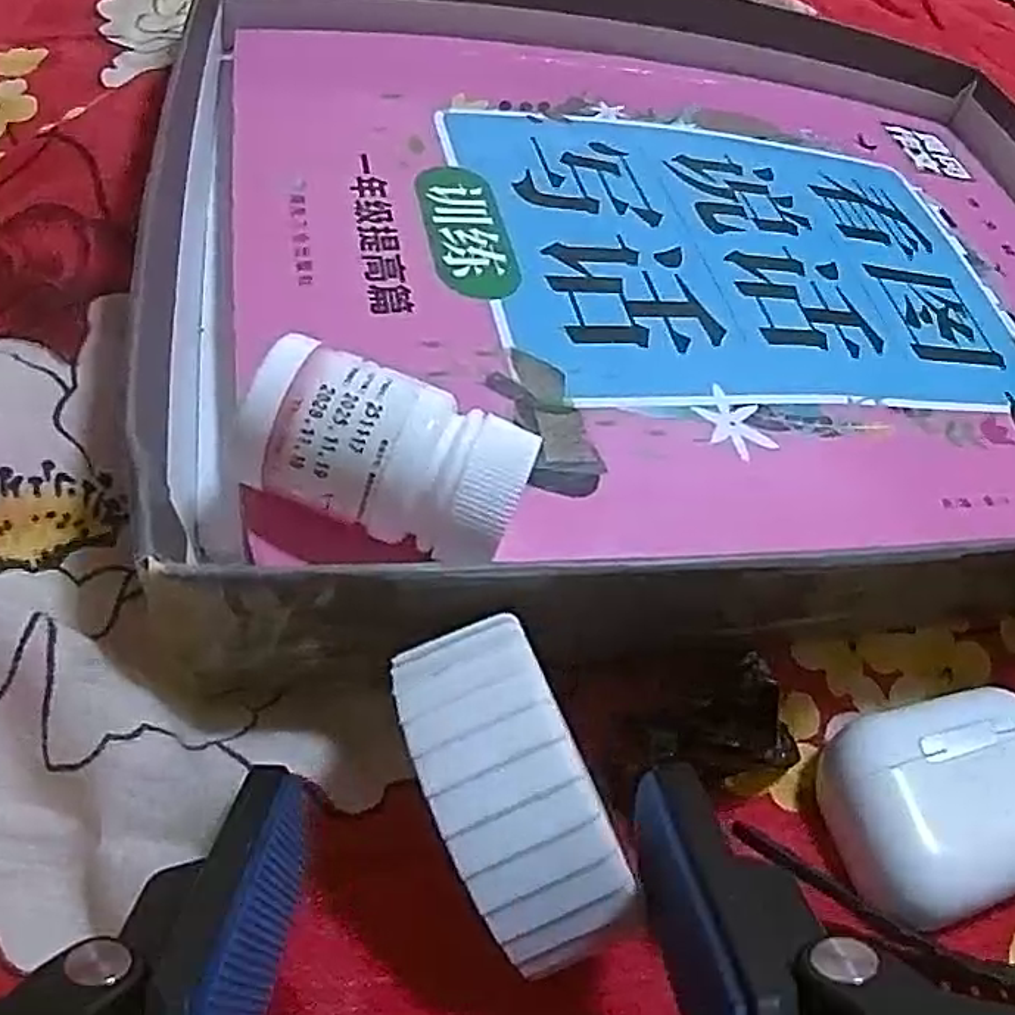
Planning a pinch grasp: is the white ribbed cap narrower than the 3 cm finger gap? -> Yes.
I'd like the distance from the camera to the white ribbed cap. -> Around 10.2 cm.
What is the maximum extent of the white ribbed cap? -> Around 4.5 cm.
